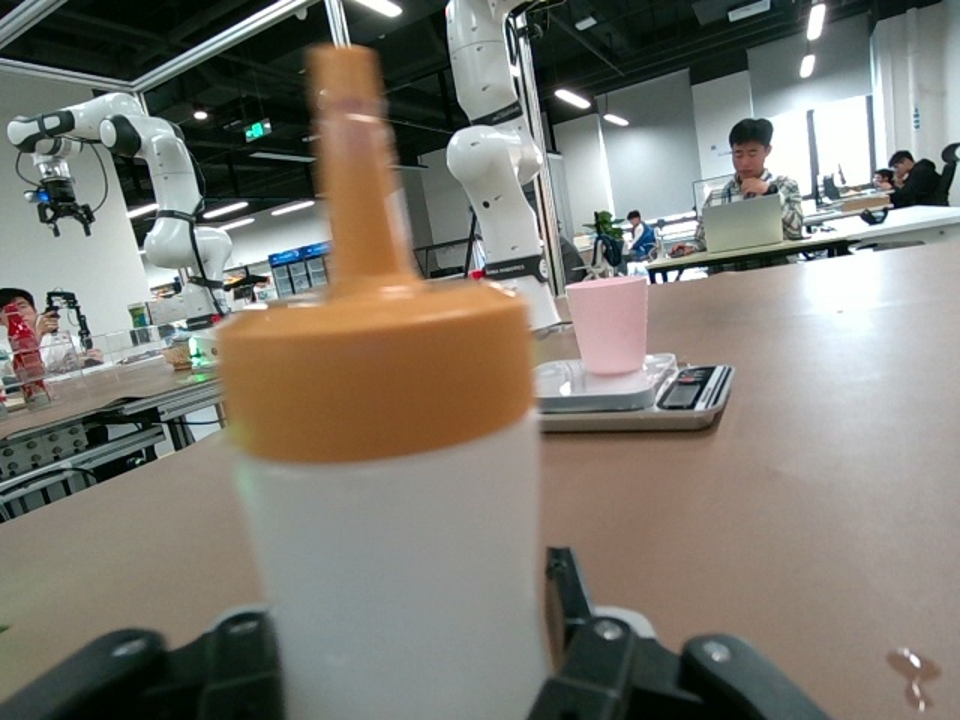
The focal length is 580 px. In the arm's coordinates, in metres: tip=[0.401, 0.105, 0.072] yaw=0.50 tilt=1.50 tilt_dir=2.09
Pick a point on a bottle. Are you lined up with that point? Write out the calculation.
Bottle: at (390, 527)
Where the gripper would land if it went straight down: below the image
Gap right in the image ≈ 0.004 m
Gap up in the image ≈ -0.062 m (measured in the arm's xy plane; from this camera angle, the point appears above the landing spot)
Image right, in the arm's axes = (cos(yaw), sin(yaw)) = (cos(0.50), sin(0.50)) = (0.878, 0.479)
Image up, in the arm's axes = (-sin(yaw), cos(yaw)) = (-0.479, 0.878)
Move = gap right × image right + gap up × image up = 0.004 × (0.878, 0.479) + (-0.062) × (-0.479, 0.878) = (0.033, -0.053) m
Target = tip + move = (0.401, 0.105) + (0.033, -0.053) = (0.434, 0.052) m
Distance to move = √(0.033² + (-0.053)²) = 0.062 m
Lined up (within 0.02 m)? 0.062 ≥ 0.02, so no
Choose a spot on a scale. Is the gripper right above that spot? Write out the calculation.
Scale: at (675, 398)
Where the gripper would land if it went straight down: below the image
Gap right in the image ≈ 0.163 m
Gap up in the image ≈ 0.320 m
Image right, in the arm's axes = (cos(yaw), sin(yaw)) = (cos(0.50), sin(0.50)) = (0.878, 0.479)
Image up, in the arm's axes = (-sin(yaw), cos(yaw)) = (-0.479, 0.878)
Move = gap right × image right + gap up × image up = 0.163 × (0.878, 0.479) + 0.320 × (-0.479, 0.878) = (-0.010, 0.359) m
Target = tip + move = (0.401, 0.105) + (-0.010, 0.359) = (0.391, 0.464) m
Distance to move = √((-0.010)² + 0.359²) = 0.359 m
Lined up (within 0.02 m)? 0.359 ≥ 0.02, so no
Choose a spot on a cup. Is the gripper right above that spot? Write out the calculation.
Cup: at (606, 323)
Where the gripper would land if it went straight down: below the image
Gap right in the image ≈ 0.125 m
Gap up in the image ≈ 0.360 m
Image right, in the arm's axes = (cos(yaw), sin(yaw)) = (cos(0.50), sin(0.50)) = (0.878, 0.479)
Image up, in the arm's axes = (-sin(yaw), cos(yaw)) = (-0.479, 0.878)
Move = gap right × image right + gap up × image up = 0.125 × (0.878, 0.479) + 0.360 × (-0.479, 0.878) = (-0.063, 0.376) m
Target = tip + move = (0.401, 0.105) + (-0.063, 0.376) = (0.338, 0.481) m
Distance to move = √((-0.063)² + 0.376²) = 0.381 m
Lined up (within 0.02 m)? 0.381 ≥ 0.02, so no
